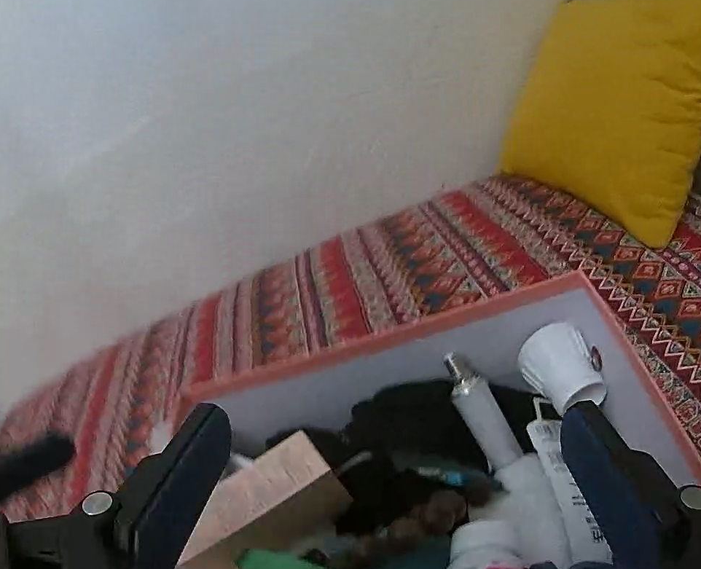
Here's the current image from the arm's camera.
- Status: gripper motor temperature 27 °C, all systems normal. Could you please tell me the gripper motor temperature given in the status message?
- 27 °C
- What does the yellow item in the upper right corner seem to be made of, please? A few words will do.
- Soft fabric
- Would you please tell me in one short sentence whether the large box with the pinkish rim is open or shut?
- The large box is open.
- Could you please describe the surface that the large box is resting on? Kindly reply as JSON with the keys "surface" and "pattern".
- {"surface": "fabric-covered seat or bed", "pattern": "multicoloured stripes and geometric shapes"}
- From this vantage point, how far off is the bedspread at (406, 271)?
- 57.0 centimeters
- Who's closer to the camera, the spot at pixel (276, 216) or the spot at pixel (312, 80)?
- The spot at pixel (312, 80)
